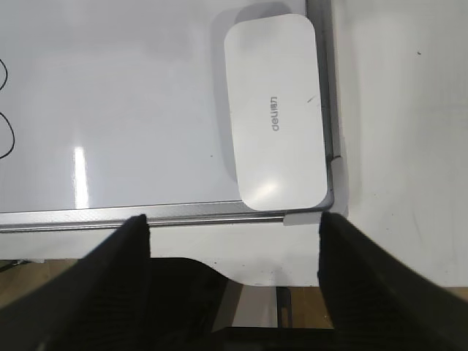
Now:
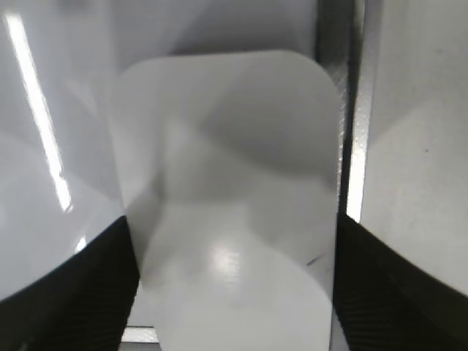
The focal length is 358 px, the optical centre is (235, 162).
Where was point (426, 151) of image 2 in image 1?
[377, 88]
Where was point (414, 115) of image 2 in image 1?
[366, 69]
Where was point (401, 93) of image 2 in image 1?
[357, 59]
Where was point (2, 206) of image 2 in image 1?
[155, 130]
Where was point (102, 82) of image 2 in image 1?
[218, 58]
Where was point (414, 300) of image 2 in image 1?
on the gripper
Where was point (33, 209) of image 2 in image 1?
[171, 131]
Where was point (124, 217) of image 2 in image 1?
on the gripper
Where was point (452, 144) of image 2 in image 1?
[389, 84]
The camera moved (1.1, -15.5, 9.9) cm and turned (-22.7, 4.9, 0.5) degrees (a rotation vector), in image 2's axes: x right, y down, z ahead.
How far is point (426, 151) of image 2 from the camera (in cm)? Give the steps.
Same point in image 1: (377, 88)
Lens distortion: small
Corrected for the turn = (377, 88) rotated by (22.7, -4.9, -0.5) degrees = (363, -79)
Parallax in y = -79 - 151 = -230 px
Pixels from centre = -79 - 162 = -241 px
Depth = (focal length · move down - pixels from centre · move ahead) / parallax = (358 · (-15.5) - (-241) · 9.9) / (-230) = (-5549 - (-2385.9)) / (-230) = -3163.1 / (-230) = 13.8 cm
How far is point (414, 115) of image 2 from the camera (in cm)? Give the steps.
Same point in image 1: (366, 69)
Lens distortion: small
Corrected for the turn = (366, 69) rotated by (22.7, -4.9, -0.5) degrees = (354, -105)
Parallax in y = -105 - 115 = -220 px
Pixels from centre = -105 - 162 = -267 px
Depth = (focal length · move down - pixels from centre · move ahead) / parallax = (358 · (-15.5) - (-267) · 9.9) / (-220) = (-5549 - (-2643.3)) / (-220) = -2905.7 / (-220) = 13.2 cm
